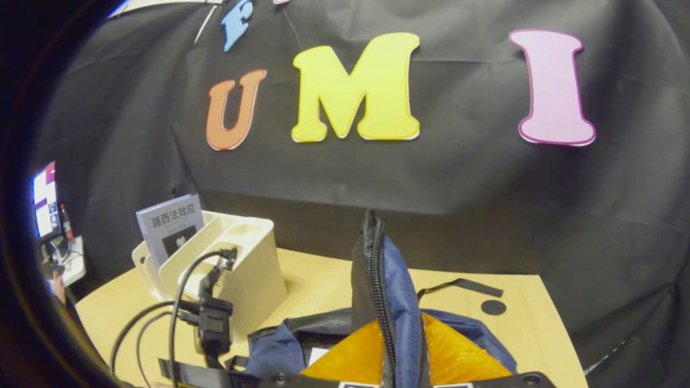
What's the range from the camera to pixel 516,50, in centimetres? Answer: roughly 38.7cm
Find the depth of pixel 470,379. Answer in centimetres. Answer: roughly 6.3cm
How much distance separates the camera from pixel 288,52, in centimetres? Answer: roughly 67.8cm
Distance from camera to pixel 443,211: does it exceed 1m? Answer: nope
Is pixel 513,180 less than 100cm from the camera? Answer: yep
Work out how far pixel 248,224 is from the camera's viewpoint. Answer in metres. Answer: roughly 0.521m
